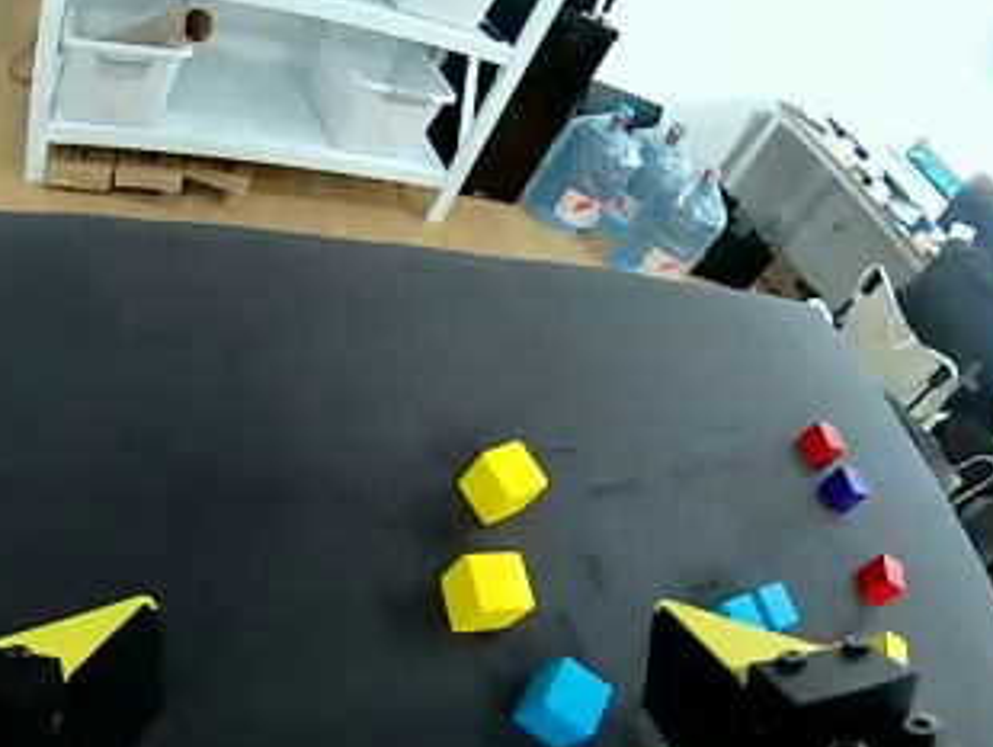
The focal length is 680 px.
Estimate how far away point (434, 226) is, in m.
1.87
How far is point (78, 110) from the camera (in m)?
1.33
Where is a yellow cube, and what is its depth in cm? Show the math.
Position in the image: (488, 597)
Opposite edges: (447, 600), (528, 580)
Size in pixels = sqrt((528 - 447)^2 + (600 - 580)^2) = 83 px
Physical size: about 3.9 cm
Distance from the camera = focal length * physical size / size in pixels = 680 * 3.9 / 83 = 32.0 cm
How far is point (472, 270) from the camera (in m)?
0.51
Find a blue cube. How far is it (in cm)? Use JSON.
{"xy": [558, 710], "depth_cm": 26.4}
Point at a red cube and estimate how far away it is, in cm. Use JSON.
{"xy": [879, 581], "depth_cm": 43.5}
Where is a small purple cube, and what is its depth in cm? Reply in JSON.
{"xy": [844, 492], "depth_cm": 49.7}
